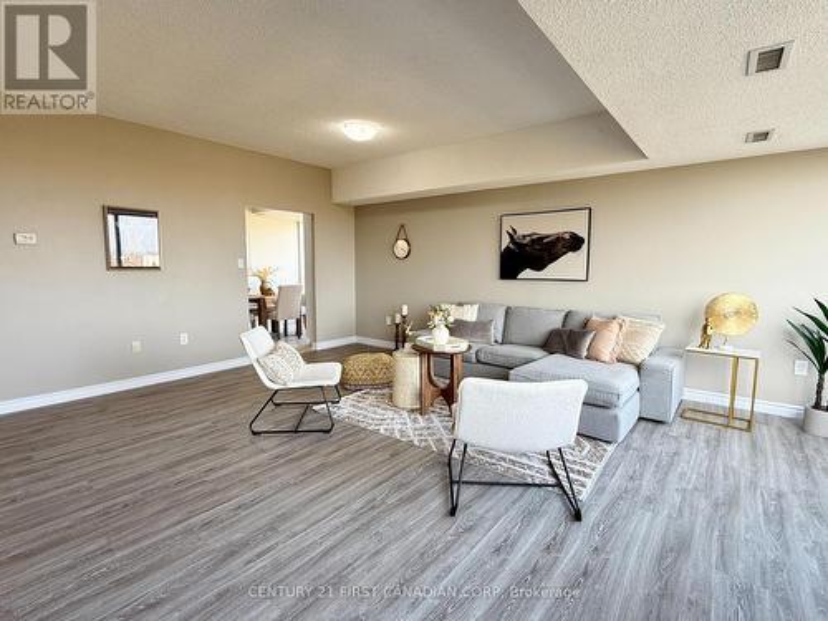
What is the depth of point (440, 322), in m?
3.713
